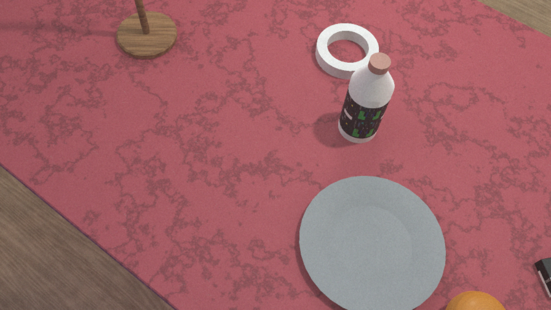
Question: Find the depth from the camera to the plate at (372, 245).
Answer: 739 millimetres

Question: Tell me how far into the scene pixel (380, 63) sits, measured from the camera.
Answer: 695 millimetres

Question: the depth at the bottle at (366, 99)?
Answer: 726 millimetres

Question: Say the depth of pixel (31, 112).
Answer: 831 millimetres

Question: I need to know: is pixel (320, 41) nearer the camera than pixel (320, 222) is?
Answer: No

